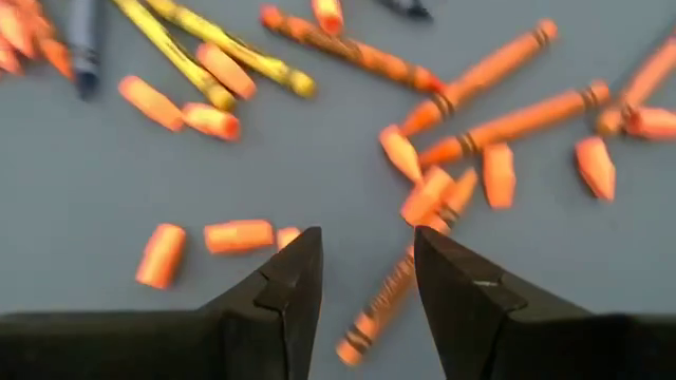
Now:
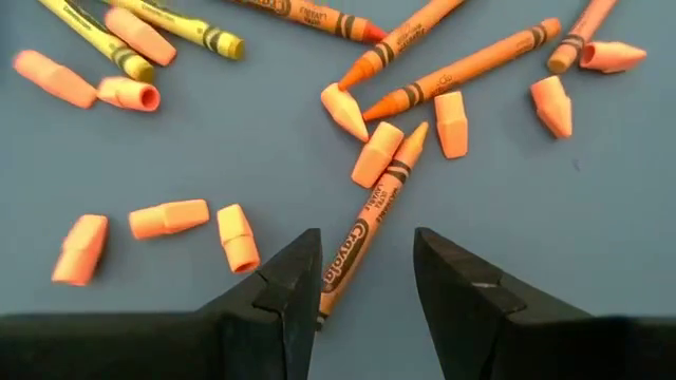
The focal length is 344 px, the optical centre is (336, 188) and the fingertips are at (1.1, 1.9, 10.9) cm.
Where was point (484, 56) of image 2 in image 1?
[533, 115]
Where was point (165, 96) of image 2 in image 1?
[244, 127]
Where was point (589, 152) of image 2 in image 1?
[628, 214]
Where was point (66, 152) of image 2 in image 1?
[154, 168]
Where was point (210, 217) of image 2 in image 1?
[273, 238]
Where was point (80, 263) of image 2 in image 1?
[158, 268]
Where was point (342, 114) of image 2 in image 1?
[398, 156]
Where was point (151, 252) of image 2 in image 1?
[222, 265]
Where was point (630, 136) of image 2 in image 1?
[670, 203]
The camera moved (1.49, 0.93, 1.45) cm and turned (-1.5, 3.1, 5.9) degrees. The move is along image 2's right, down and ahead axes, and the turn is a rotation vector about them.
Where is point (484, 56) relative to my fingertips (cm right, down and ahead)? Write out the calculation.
Same point in image 1: (533, 115)
Lens distortion: small
Without the rotation = (533, 115) rotated by (1.5, -3.1, -5.9) degrees = (502, 89)
Parallax in y = 89 - 56 = 33 px
Pixels from centre = 89 - 188 = -99 px
Depth = (focal length · move down - pixels from centre · move ahead) / parallax = (344 · 0.93 - (-99) · 1.45) / 33 = (319.92 - (-143.55)) / 33 = 463.47 / 33 = 14.0 cm
Right of the camera = (x - centre x) · depth / focal length = (484 - 336) · 14.0 / 344 = 6.0 cm
Down from the camera = (y - centre y) · depth / focal length = (56 - 188) · 14.0 / 344 = -5.4 cm
From the fingertips = (right, down, depth) - fingertips = (6.0, -5.4, 14.0) - (1.1, 1.9, 10.9) = (4.9, -7.3, 3.1) cm
Is that point where the fingertips would close? no
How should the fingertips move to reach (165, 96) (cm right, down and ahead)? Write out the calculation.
Same point in image 1: (244, 127)
Lens distortion: small
Without the rotation = (244, 127) rotated by (1.5, -3.1, -5.9) degrees = (217, 128)
Parallax in x = 217 - 165 = 52 px
Pixels from centre = 217 - 336 = -119 px
Depth = (focal length · move right - pixels from centre · move ahead) / parallax = (344 · 1.49 - (-119) · 1.45) / 52 = (512.56 - (-172.55)) / 52 = 685.11 / 52 = 13.2 cm
Right of the camera = (x - centre x) · depth / focal length = (165 - 336) · 13.2 / 344 = -6.6 cm
Down from the camera = (y - centre y) · depth / focal length = (96 - 188) · 13.2 / 344 = -3.5 cm
From the fingertips = (right, down, depth) - fingertips = (-6.6, -3.5, 13.2) - (1.1, 1.9, 10.9) = (-7.7, -5.4, 2.3) cm
Is that point where the fingertips would close? no
